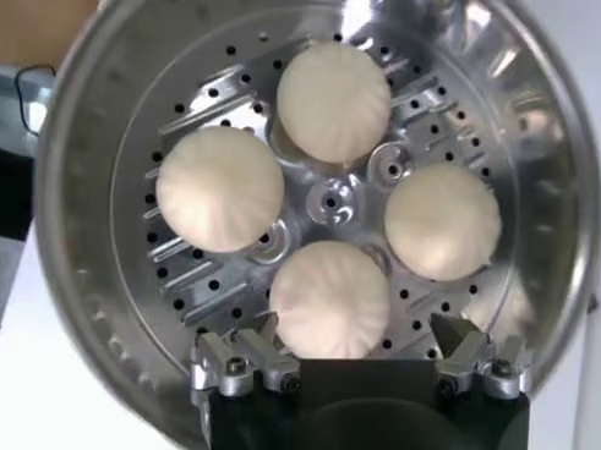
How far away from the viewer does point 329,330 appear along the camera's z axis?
0.23m

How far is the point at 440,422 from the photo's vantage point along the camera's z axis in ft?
0.41

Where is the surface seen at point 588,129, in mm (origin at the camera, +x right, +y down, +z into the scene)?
(166, -56, 216)

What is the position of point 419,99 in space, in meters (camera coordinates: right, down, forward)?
(0.087, -0.091, 0.285)

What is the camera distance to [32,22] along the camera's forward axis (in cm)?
120.8

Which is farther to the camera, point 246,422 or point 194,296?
point 194,296

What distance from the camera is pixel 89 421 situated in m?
0.39

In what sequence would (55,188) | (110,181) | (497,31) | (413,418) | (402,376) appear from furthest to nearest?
(110,181) → (497,31) → (55,188) → (402,376) → (413,418)

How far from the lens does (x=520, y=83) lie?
239 mm

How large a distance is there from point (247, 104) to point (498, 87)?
171 millimetres

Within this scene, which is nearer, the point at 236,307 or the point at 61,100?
the point at 61,100

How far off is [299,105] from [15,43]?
51.82 inches

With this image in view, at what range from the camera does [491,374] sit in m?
0.15

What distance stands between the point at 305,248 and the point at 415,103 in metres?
0.14

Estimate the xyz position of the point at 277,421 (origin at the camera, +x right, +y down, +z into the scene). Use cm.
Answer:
(-0.7, 6.4, 13.1)

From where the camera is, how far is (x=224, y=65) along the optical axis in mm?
282

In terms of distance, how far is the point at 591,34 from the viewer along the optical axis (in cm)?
46.7

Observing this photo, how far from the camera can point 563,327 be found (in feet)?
0.67

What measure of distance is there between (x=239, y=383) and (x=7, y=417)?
370 mm

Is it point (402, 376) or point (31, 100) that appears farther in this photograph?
point (31, 100)

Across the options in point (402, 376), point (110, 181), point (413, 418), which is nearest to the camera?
point (413, 418)

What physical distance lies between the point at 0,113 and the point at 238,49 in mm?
963

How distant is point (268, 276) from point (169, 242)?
0.07m
